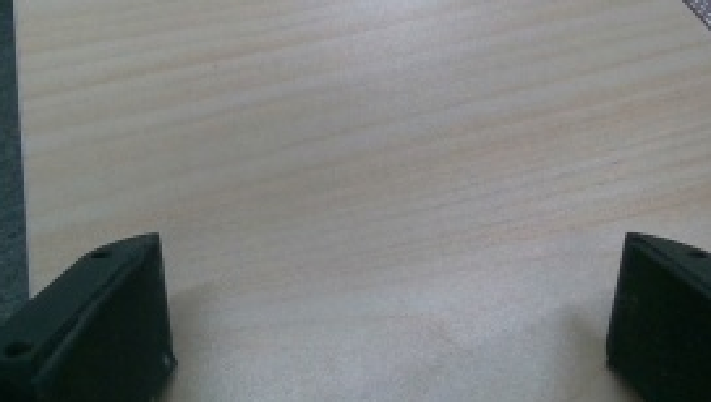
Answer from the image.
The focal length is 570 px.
| distance from camera to the spot at pixel [304, 217] | 11.6 cm |
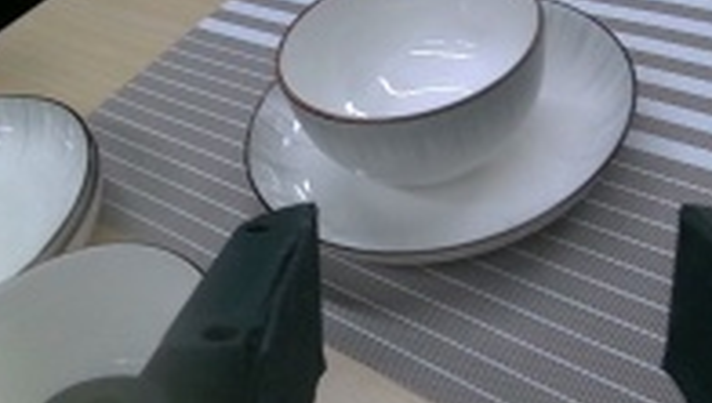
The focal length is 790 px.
| distance from camera to the spot at pixel [408, 252] | 30.4 cm |
